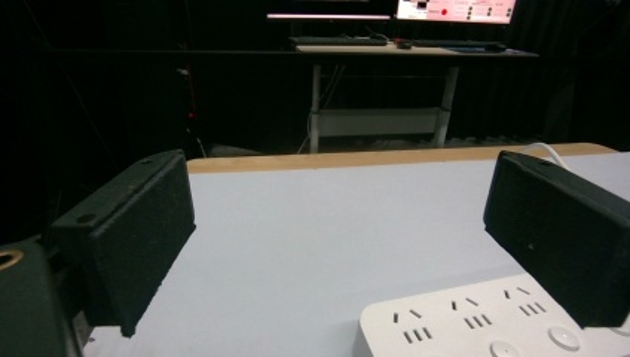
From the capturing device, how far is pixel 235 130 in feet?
6.997

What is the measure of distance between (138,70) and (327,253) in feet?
4.170

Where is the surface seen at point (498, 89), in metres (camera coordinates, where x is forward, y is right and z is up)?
(2.375, 1.374, 0.652)

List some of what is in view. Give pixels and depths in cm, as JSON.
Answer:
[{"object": "power strip", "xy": [477, 329], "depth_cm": 19.1}]

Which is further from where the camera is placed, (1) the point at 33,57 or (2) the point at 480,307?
(1) the point at 33,57

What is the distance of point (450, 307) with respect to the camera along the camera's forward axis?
0.676 feet

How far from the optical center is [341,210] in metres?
0.365

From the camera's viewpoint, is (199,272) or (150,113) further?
(150,113)

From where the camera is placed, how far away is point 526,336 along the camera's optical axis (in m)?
0.188

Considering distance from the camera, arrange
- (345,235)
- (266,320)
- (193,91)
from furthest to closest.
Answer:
(193,91), (345,235), (266,320)

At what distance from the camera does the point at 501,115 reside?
2461 mm

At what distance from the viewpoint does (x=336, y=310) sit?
0.786ft

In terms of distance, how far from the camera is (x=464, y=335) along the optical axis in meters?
0.188

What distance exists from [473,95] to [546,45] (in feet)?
2.019

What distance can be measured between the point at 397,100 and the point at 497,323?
2.231 m

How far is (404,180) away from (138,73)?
1.214 metres

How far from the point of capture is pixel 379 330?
0.619 ft

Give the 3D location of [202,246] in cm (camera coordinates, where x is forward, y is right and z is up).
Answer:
(30.0, -10.3, -6.4)
